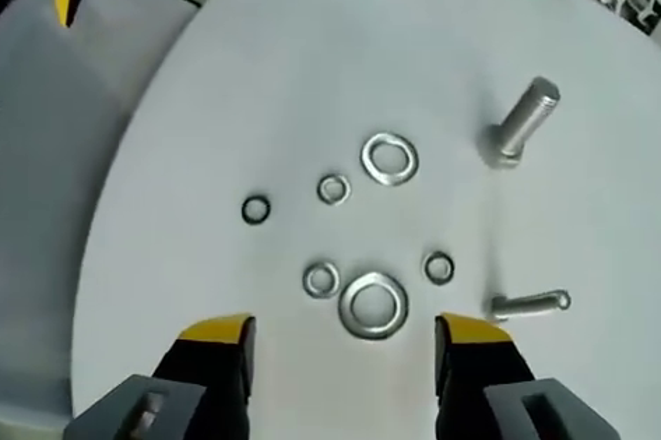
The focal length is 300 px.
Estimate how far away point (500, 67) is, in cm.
21.4
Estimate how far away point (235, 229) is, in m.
0.16
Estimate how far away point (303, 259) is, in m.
0.15
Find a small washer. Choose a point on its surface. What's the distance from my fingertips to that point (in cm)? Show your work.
Where the fingertips would meet: at (339, 324), depth ≈ 12.5 cm
Small washer: at (380, 140), depth ≈ 18.1 cm
Forward = object depth - fingertip depth = 18.1 - 12.5 = 5.6 cm
Right of the fingertips ≈ 2.7 cm
Down from the fingertips ≈ -9.2 cm
Distance = sqrt(forward^2 + right^2 + down^2) = sqrt(5.6^2 + 2.7^2 + (-9.2)^2) = 11.1 cm
